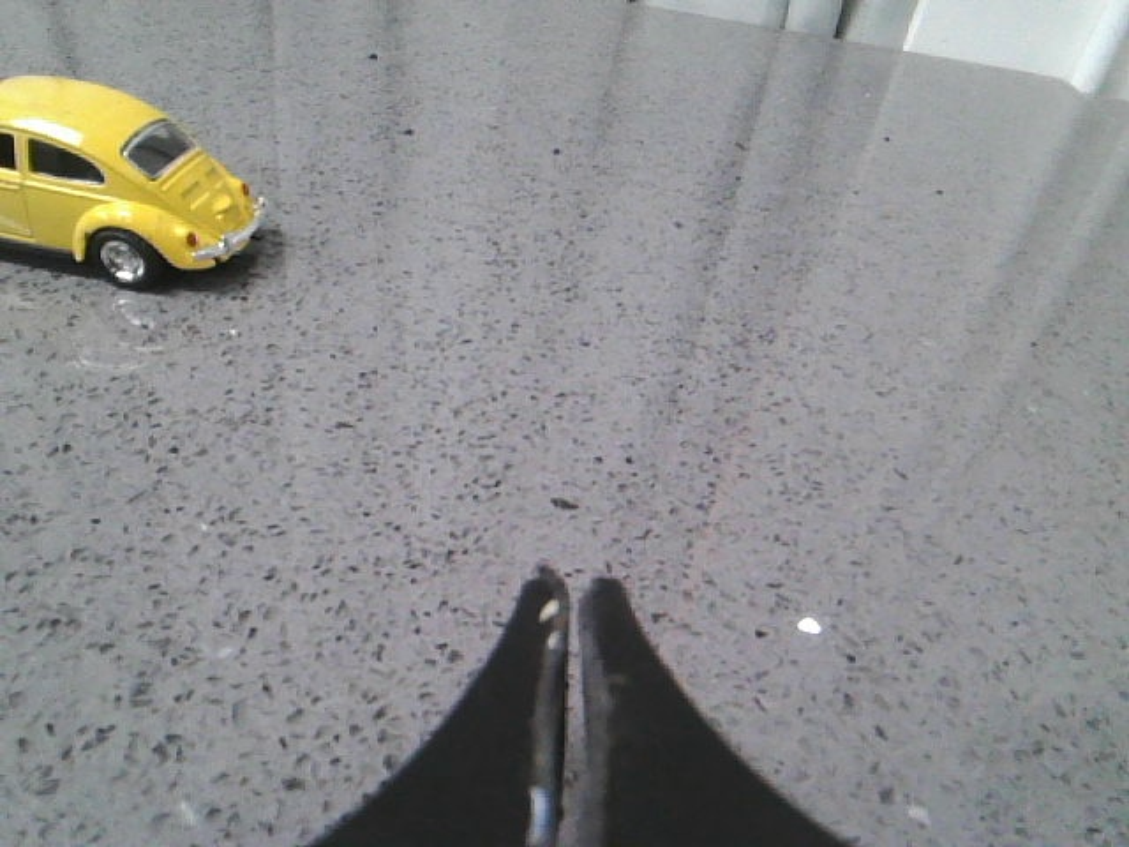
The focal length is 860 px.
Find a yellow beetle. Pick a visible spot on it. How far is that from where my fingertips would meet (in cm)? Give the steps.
Where the fingertips would meet: pixel (575, 640), depth ~ 11.7 cm
Yellow beetle: pixel (108, 184), depth ~ 23.8 cm
Ahead = object depth - fingertip depth = 23.8 - 11.7 = 12.1 cm
Right of the fingertips ~ -12.7 cm
Down from the fingertips ~ -9.2 cm
Distance = sqrt(ahead**2 + right**2 + down**2) = sqrt(12.1**2 + (-12.7)**2 + (-9.2)**2) = 19.8 cm
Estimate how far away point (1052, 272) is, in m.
0.368
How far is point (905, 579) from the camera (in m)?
0.210
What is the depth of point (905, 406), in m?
0.274
